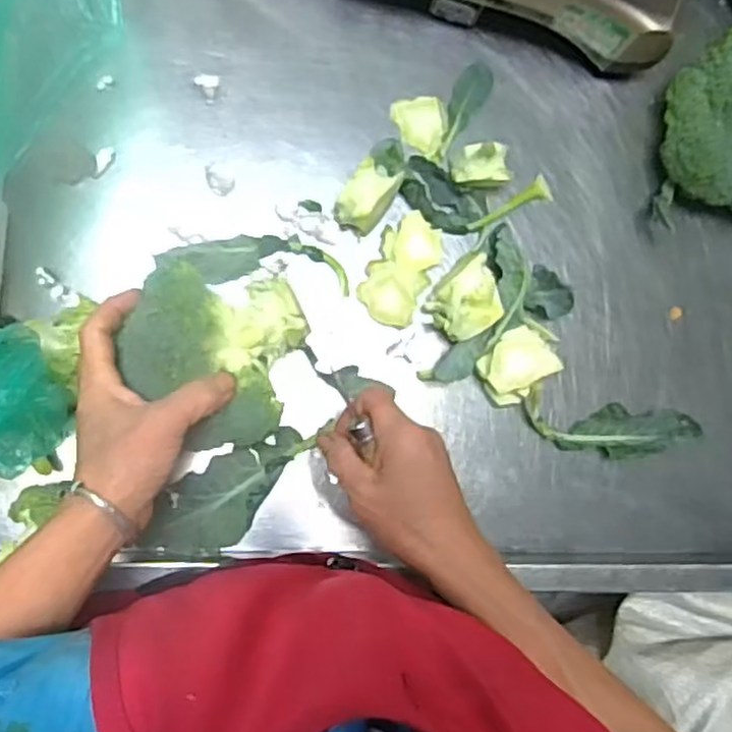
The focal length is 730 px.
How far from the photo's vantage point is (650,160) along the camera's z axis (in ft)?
1.974

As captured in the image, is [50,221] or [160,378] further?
[50,221]

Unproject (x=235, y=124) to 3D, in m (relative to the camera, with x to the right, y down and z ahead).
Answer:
(-0.099, -0.177, 0.556)

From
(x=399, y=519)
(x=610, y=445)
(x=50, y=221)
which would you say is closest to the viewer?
(x=399, y=519)

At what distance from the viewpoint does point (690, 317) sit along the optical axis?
0.608m

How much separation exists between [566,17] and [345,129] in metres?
0.168

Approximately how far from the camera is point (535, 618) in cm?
40.0

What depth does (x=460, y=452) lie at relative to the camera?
22.71 inches

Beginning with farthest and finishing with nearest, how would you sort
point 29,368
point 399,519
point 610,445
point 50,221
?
point 610,445 > point 50,221 > point 399,519 > point 29,368

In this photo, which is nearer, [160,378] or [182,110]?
[160,378]

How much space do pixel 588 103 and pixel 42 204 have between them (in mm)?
421

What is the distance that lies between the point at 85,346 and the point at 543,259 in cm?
35.1

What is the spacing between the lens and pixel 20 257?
1.716 feet

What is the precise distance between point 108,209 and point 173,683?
39.2 cm

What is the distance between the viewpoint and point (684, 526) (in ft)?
1.962

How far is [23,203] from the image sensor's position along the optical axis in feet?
1.716

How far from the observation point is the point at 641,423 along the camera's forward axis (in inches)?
23.06

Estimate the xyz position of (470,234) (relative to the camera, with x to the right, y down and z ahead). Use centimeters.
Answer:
(7.8, -9.8, 58.2)

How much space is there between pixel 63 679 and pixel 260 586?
0.420 ft

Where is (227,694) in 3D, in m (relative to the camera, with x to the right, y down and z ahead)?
(-0.048, 0.114, 0.243)

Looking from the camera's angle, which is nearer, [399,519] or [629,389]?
[399,519]

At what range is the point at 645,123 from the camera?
60.3 cm

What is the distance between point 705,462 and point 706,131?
245 millimetres
